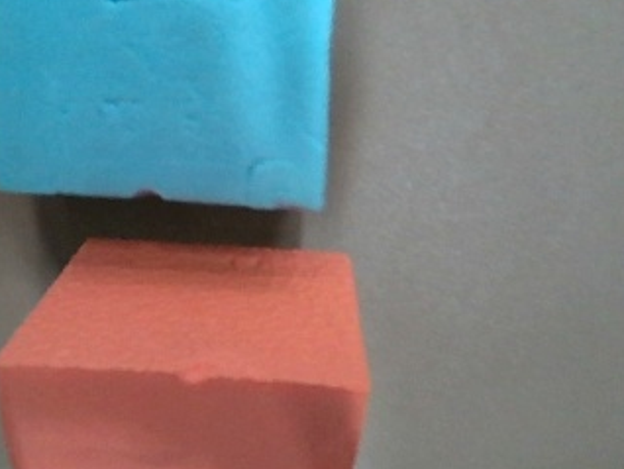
What is the distance between the camera and the point at (397, 452)?
=> 23.2 centimeters, roughly.
Tell me the distance from the viewpoint to the point at (77, 342).
=> I'd estimate 11.8 centimeters.
If I'm looking through this camera, how far away is the point at (595, 456)?
=> About 23.5 centimeters from the camera.
Work out how far the point at (352, 440) is from the camera's viewpoint.
=> 11.7 centimeters from the camera.
Based on this photo, what's the distance between the point at (285, 364) and the point at (397, 452)?
=> I get 12.6 centimeters.
From where this photo was taken, how far away is the point at (285, 364)?
=> About 11.7 centimeters from the camera.
How far away from the viewer does the point at (326, 311) sit?
=> Somewhere near 13.8 centimeters.
The point at (371, 332) — depth?
=> 21.6 centimeters or so.
